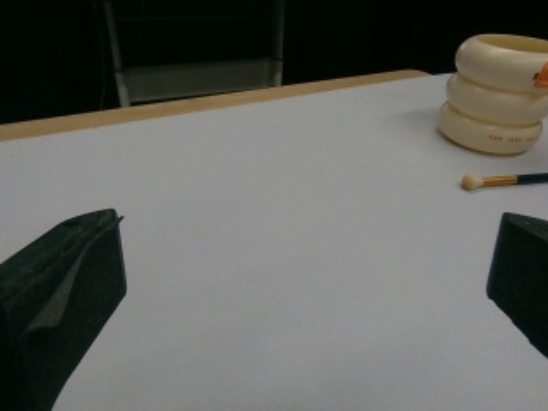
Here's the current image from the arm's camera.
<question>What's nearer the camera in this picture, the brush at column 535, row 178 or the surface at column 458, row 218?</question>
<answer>The surface at column 458, row 218 is the nearer one.</answer>
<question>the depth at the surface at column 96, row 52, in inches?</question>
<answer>60.5 in.</answer>
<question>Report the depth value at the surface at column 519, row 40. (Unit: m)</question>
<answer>Estimated at 0.387 m.</answer>
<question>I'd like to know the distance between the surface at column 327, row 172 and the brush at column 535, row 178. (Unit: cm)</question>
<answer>roughly 18.9 cm</answer>
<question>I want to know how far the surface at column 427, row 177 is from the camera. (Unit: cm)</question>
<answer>That's 34.3 cm.</answer>
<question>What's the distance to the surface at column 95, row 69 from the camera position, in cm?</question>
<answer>Close to 158.3 cm.</answer>
